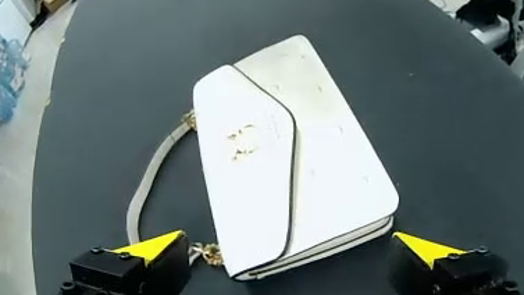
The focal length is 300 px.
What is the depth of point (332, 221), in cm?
19.4
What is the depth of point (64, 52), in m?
0.568
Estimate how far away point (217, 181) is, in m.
0.234
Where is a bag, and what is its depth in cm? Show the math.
Pixel: (289, 155)
Edges: (206, 188), (360, 127)
Size in the image = sqrt((360 - 206)^2 + (188 - 127)^2) = 166 px
True size ≈ 13.4 cm
Depth = focal length * true size / size in the image = 300 * 13.4 / 166 = 24.2 cm
